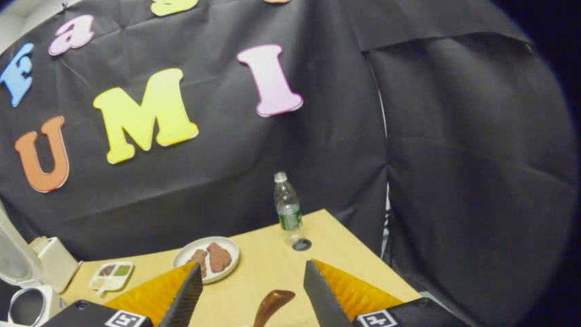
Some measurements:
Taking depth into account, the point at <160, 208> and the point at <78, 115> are fifty-two centimetres apart.
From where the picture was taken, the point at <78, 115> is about forty-nine centimetres away.
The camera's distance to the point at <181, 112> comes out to sixty-six centimetres.
